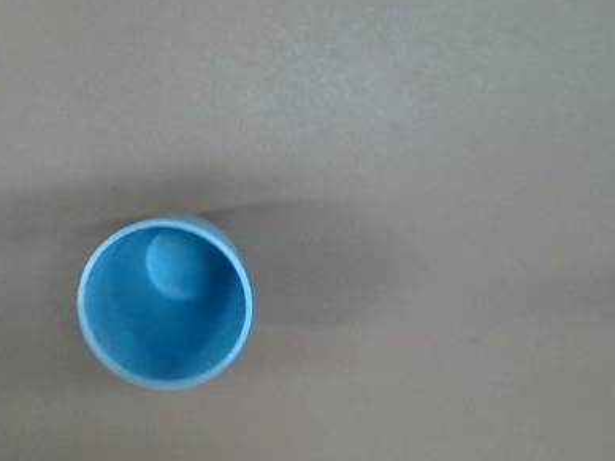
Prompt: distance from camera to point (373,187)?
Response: 0.387 m.

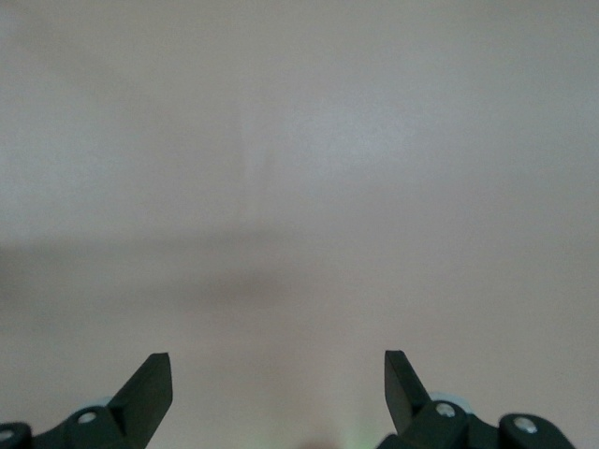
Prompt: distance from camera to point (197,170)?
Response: 0.661 m.

